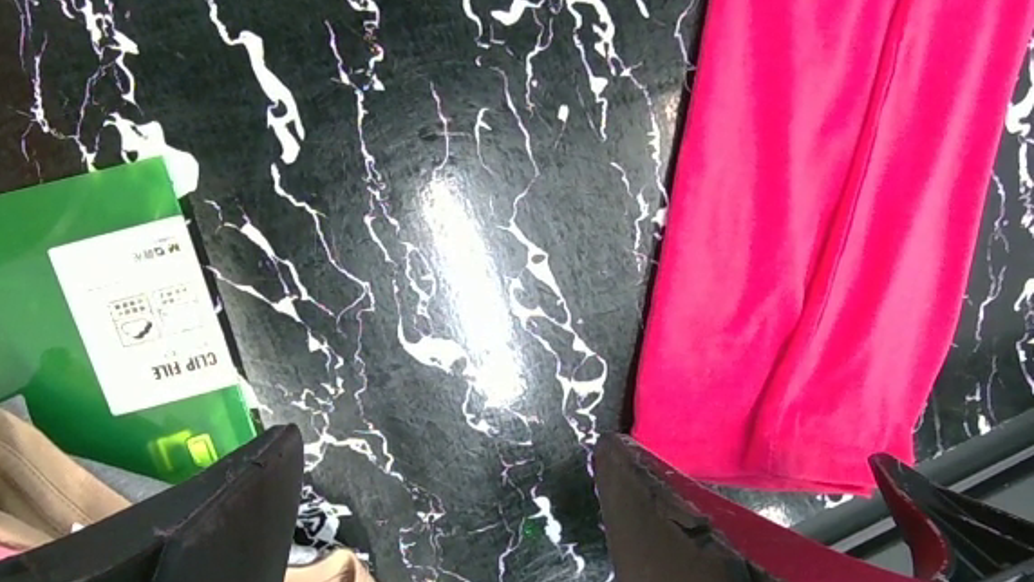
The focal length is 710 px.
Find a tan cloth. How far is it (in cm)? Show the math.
Location: (4, 487)
Edges: (6, 544), (43, 434)
Span in pixels = √((43 - 6)² + (544 - 434)²) = 116 px
Actual span ≈ 4.2 cm
Depth = focal length · actual span / span in pixels = 710 · 4.2 / 116 = 25.7 cm
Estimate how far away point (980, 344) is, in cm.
40.8
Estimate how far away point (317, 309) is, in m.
0.308
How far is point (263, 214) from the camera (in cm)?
29.4
